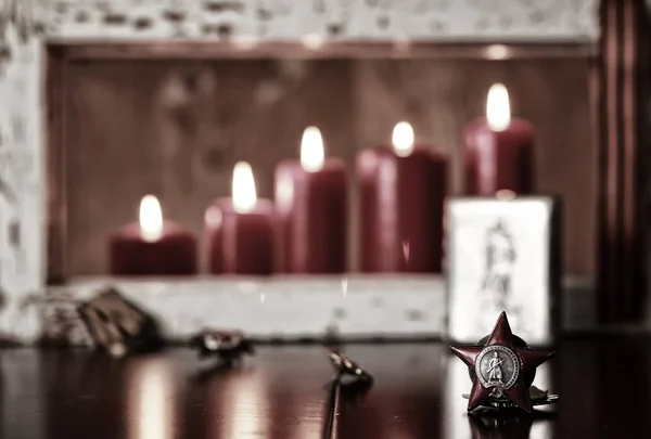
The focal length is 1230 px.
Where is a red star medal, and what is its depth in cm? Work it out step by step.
Position in the image: (501, 368)
Opposite edges: (499, 315), (503, 400)
Span in pixels = √((503 - 499)² + (400 - 315)²) = 85 px
Physical span ≈ 4.3 cm
Distance from the camera = focal length · physical span / span in pixels = 1230 · 4.3 / 85 = 62.2 cm
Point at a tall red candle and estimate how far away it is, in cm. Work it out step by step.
Position in the image: (401, 205)
Opposite edges: (400, 271), (403, 123)
Span in pixels = √((403 - 400)² + (271 - 123)²) = 148 px
Physical span ≈ 10.9 cm
Distance from the camera = focal length · physical span / span in pixels = 1230 · 10.9 / 148 = 90.6 cm
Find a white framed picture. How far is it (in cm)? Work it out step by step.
Position in the image: (503, 267)
Opposite edges: (505, 199), (513, 332)
Span in pixels = √((513 - 505)² + (332 - 199)²) = 133 px
Physical span ≈ 8.9 cm
Distance from the camera = focal length · physical span / span in pixels = 1230 · 8.9 / 133 = 82.3 cm
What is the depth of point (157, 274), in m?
0.907
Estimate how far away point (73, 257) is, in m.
0.946
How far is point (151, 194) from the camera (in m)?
0.972
